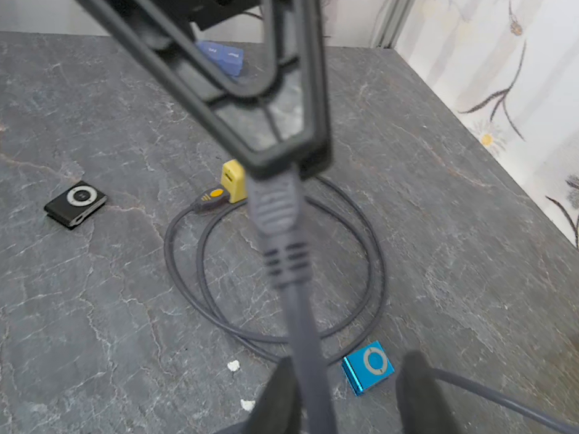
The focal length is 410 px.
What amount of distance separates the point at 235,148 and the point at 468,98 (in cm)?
75.9

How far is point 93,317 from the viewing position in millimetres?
367

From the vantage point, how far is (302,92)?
0.259 feet

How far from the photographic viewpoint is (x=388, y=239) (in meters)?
0.499

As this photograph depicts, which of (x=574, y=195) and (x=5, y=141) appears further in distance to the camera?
(x=574, y=195)

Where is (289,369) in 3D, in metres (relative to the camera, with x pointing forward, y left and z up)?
(0.096, -0.001, -0.030)

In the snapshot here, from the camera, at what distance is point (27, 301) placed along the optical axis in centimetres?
36.3

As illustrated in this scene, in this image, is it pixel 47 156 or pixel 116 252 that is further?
pixel 47 156

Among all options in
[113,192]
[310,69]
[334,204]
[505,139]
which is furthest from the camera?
[505,139]

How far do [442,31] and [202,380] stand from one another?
698 millimetres

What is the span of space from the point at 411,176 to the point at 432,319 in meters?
0.212

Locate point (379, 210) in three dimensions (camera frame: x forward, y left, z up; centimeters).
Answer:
(52.4, -11.7, 0.9)

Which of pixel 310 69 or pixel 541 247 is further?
pixel 541 247

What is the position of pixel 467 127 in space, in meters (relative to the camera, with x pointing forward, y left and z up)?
(0.739, -0.340, 0.158)

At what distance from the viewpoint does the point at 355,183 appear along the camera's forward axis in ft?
1.795

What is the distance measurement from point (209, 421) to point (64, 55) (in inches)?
17.97

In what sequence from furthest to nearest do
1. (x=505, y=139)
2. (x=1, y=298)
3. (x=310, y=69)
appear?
(x=505, y=139) → (x=1, y=298) → (x=310, y=69)

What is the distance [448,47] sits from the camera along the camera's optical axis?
74.0 cm

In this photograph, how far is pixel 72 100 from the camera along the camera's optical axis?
0.510 m

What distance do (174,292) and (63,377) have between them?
0.092 m

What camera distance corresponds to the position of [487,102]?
27.22 inches

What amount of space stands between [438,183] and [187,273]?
0.374m

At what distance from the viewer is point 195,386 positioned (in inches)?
13.86
